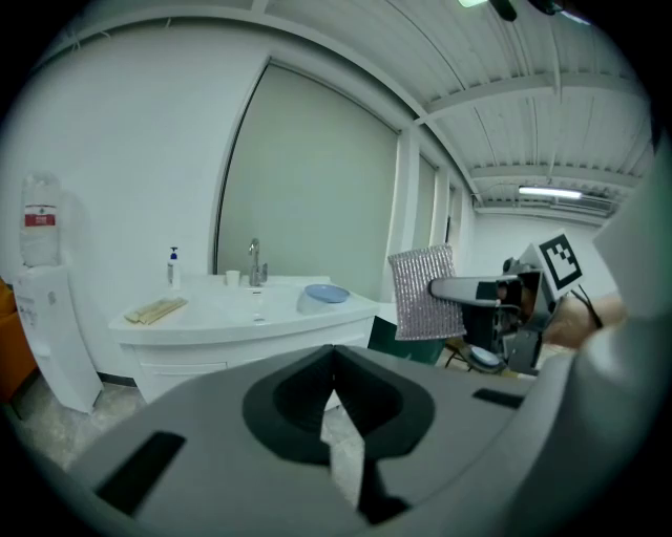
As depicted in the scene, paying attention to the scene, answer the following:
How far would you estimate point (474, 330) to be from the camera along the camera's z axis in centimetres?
14.8

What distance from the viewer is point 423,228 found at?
6.678 ft

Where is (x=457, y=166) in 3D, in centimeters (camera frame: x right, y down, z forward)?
(218.2, -184.8, 213.4)

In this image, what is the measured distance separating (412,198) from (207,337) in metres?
1.918

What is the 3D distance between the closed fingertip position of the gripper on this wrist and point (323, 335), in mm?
513

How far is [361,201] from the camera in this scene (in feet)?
4.479

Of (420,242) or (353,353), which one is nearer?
(353,353)

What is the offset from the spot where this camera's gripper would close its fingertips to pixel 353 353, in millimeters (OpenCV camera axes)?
(3, 1, -16)

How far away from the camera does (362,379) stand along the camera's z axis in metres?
0.071

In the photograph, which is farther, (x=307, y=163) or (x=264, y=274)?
(x=307, y=163)

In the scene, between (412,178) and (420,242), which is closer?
(412,178)

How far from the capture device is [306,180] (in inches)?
41.39

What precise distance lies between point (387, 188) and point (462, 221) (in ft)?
7.029

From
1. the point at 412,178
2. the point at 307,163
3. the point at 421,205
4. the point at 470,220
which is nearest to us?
the point at 307,163

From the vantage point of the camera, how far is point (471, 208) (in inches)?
113.26

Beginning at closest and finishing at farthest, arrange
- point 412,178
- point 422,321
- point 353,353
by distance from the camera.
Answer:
point 353,353 < point 422,321 < point 412,178

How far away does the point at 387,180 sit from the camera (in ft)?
4.950

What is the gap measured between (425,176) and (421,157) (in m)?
0.275

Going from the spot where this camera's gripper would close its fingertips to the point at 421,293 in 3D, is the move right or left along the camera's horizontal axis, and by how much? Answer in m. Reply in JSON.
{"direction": "right", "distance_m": 0.100}

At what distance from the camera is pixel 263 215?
94.1 cm

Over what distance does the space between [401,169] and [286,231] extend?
1.436 metres

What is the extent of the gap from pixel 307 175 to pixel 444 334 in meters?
1.216

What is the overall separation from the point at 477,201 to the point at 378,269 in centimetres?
355.3

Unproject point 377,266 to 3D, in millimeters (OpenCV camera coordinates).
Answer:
(436, -18, 1628)

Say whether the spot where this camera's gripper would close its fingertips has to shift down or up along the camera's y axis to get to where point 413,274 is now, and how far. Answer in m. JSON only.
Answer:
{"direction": "up", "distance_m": 0.046}

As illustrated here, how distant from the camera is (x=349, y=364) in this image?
86 mm

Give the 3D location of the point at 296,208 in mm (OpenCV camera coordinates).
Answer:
(-276, -426, 1056)
